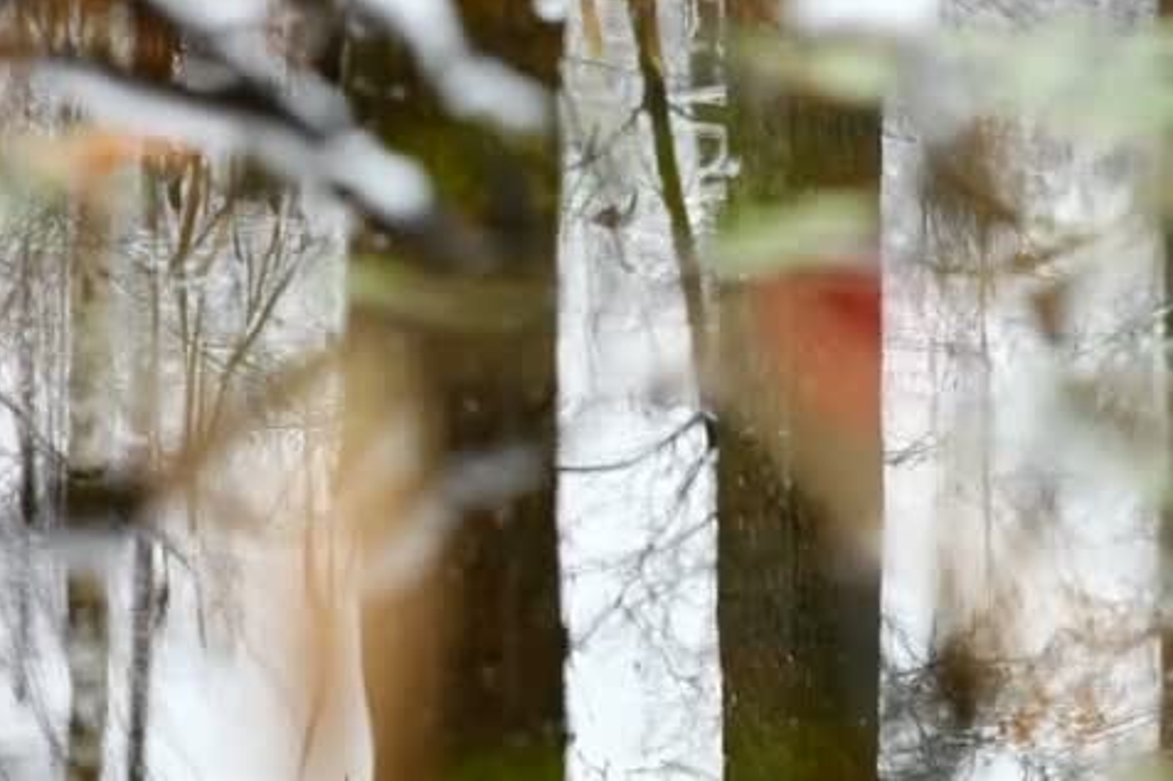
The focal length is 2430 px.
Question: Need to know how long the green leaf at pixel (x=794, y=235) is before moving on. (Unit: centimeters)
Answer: 5.5 cm.

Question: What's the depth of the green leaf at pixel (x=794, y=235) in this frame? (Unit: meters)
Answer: 0.778 m.

